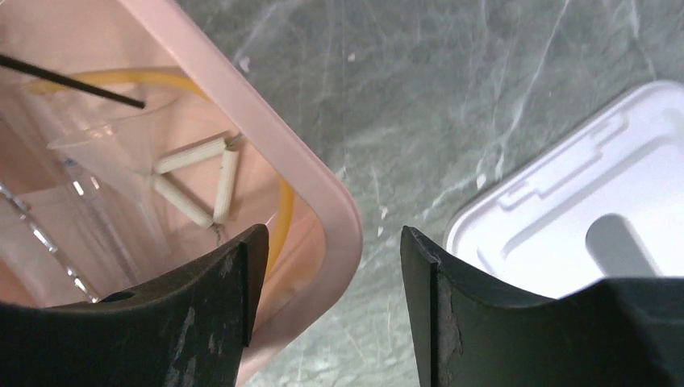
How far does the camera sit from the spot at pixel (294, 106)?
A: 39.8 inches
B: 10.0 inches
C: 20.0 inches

B

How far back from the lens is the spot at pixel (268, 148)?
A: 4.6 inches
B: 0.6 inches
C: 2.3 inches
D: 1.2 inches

A

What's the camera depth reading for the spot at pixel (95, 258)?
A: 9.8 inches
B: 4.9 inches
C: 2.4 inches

A

